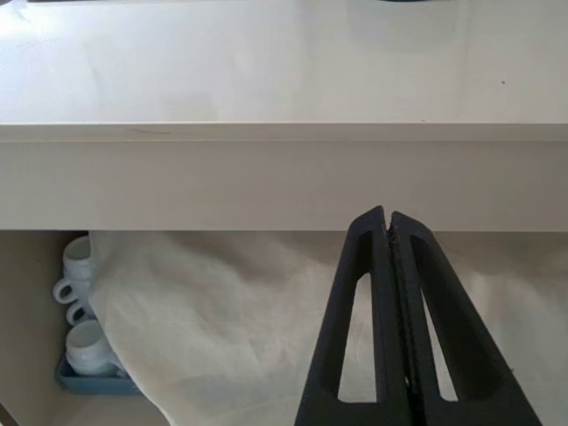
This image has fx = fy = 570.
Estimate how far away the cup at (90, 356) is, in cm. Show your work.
True size ≈ 7.7 cm
Opposite edges: (74, 326), (101, 375)
Apparent size = √((101 − 74)² + (375 − 326)²) = 56 px
Depth = focal length × true size / apparent size = 570 × 7.7 / 56 = 78.4 cm
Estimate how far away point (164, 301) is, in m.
0.711
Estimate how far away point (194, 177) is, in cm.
42.2
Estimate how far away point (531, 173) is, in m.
0.407
